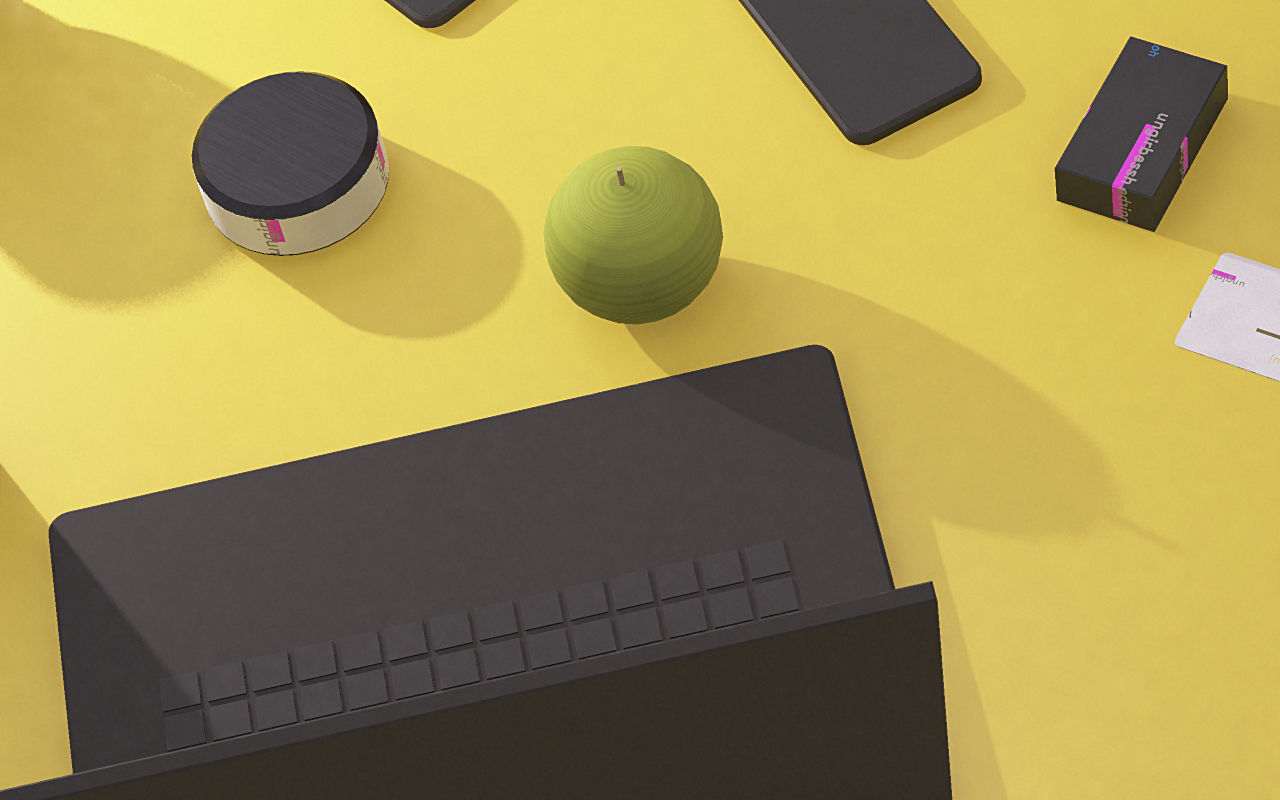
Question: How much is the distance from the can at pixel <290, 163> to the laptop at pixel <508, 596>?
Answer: Looks like 0.24 meters.

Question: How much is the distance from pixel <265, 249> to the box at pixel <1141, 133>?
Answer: Looks like 0.39 meters.

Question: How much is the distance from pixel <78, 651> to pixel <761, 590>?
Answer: Looks like 0.29 meters.

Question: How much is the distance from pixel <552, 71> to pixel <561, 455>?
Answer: Looks like 0.22 meters.

